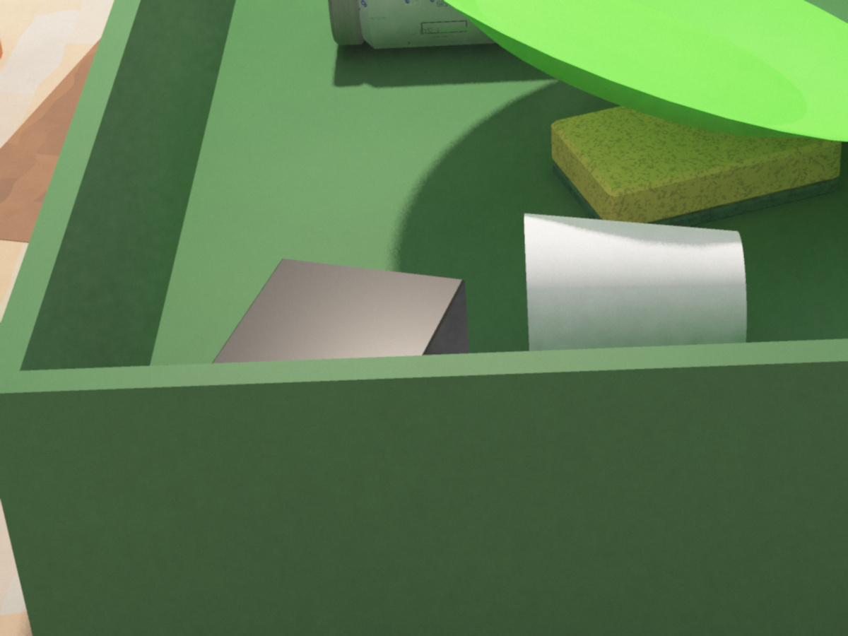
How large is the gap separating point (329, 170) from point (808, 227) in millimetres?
221

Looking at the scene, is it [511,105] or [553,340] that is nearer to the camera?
[553,340]

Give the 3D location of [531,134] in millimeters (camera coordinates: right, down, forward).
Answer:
(50, -86, 940)

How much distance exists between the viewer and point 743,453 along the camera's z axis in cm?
59.8

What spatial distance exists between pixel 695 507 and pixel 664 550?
19mm

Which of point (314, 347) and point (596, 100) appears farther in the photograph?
point (596, 100)

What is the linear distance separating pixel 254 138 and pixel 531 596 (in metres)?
0.384

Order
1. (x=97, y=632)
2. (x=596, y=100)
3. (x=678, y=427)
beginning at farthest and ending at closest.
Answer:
(x=596, y=100) > (x=97, y=632) > (x=678, y=427)

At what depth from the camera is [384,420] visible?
0.594 meters

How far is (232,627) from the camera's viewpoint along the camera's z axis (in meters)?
0.643

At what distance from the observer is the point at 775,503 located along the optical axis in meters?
0.609

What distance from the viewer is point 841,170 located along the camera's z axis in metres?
0.895

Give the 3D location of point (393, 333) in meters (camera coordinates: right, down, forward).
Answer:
(-0.011, 0.005, 0.685)

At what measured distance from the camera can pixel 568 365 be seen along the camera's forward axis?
58.5cm

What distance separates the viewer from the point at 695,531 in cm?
61.6

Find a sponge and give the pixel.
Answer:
[683,169]

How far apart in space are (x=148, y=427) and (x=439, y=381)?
0.291ft

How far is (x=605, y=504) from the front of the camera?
0.610m
